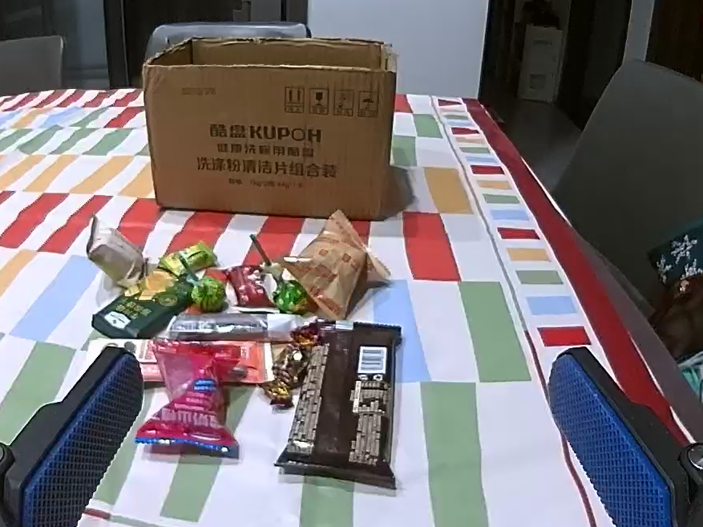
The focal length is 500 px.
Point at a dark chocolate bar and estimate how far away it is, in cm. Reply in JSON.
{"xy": [341, 430], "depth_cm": 24.9}
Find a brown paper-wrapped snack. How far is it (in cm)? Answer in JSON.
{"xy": [337, 260], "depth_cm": 35.4}
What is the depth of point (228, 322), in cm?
32.2
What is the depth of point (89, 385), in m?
0.085
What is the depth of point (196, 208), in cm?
47.7
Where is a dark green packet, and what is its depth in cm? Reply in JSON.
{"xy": [131, 318], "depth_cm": 32.0}
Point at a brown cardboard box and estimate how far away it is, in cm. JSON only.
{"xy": [269, 126], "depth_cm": 42.9}
